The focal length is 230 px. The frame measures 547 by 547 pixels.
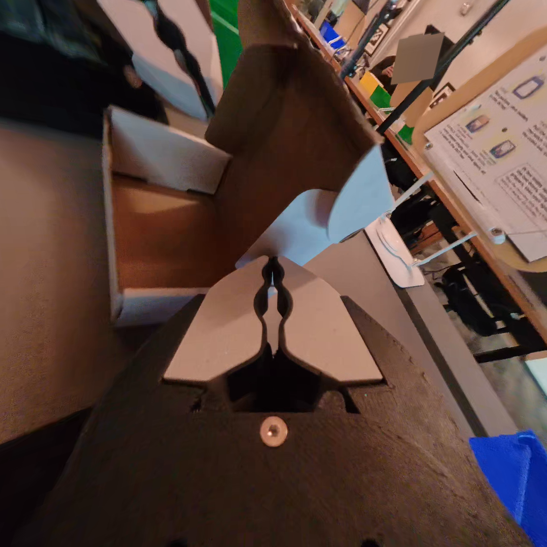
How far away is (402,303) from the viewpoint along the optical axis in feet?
1.374

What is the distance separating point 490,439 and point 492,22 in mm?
5638

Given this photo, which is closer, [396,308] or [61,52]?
[61,52]

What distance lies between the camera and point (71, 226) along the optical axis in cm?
16.8

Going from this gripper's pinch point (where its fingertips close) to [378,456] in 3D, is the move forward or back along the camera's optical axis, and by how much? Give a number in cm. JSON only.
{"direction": "back", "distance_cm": 9.8}

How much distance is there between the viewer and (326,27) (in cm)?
247.7

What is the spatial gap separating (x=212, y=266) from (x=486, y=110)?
0.520 metres

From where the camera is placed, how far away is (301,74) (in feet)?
0.425

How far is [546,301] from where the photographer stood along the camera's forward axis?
167.9 centimetres

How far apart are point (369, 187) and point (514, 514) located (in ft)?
0.695

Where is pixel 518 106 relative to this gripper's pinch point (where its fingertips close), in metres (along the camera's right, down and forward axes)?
(0.385, -0.255, 0.216)

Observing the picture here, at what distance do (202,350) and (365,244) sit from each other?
43.7cm

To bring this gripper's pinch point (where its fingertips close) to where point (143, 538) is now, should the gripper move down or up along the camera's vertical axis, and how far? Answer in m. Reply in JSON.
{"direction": "down", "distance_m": 0.051}

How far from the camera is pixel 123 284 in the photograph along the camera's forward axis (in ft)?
0.550

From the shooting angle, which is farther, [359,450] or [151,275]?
[151,275]

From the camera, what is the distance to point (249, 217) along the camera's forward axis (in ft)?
0.621

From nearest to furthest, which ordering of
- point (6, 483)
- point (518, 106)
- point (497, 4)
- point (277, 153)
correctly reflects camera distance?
point (6, 483), point (277, 153), point (518, 106), point (497, 4)

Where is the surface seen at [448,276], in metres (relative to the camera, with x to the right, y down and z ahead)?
(1.309, 0.020, 1.713)

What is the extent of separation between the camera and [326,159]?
0.398 ft

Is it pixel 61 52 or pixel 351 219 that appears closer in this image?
pixel 351 219

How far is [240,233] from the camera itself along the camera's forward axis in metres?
0.200

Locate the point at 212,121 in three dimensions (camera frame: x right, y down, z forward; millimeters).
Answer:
(-50, -123, 186)

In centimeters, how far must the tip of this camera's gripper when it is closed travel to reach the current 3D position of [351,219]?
5.3

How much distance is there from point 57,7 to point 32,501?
36.2 cm

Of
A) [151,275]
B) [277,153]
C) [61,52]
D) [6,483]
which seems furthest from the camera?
[61,52]

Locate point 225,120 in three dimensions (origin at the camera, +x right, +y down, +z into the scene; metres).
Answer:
(-0.038, -0.122, 0.183)

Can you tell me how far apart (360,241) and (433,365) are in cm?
24.3
